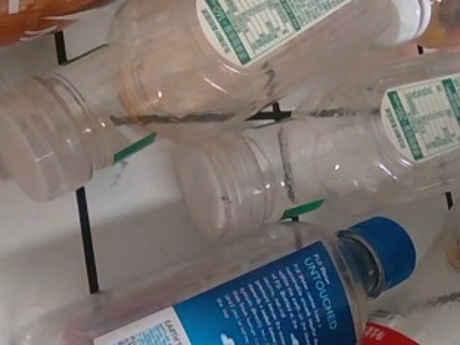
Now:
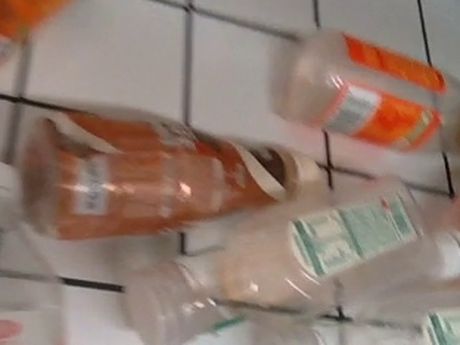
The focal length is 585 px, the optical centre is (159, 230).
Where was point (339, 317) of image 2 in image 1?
[276, 114]
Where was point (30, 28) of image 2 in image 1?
out of view
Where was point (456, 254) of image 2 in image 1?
[413, 8]
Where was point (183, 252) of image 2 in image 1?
[63, 61]
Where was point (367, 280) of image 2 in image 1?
[307, 60]
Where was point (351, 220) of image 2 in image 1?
out of view
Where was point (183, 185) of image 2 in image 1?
out of view
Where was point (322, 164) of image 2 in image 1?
out of view
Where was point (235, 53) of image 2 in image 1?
out of view
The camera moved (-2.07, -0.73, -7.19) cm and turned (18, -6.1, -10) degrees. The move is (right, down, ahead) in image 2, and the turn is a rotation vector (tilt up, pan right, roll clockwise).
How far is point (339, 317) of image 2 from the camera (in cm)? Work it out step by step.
Same point in image 1: (276, 114)
Lens distortion: small
Corrected for the turn = (276, 114) rotated by (-18, 6.1, 10) degrees = (344, 326)
Parallax in y = 326 - 317 = 9 px, too small to triangulate
Estimated depth ~ 34.1 cm
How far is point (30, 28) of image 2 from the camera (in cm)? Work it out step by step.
Same point in image 1: out of view, so can't triangulate
Estimated depth ~ 30.2 cm
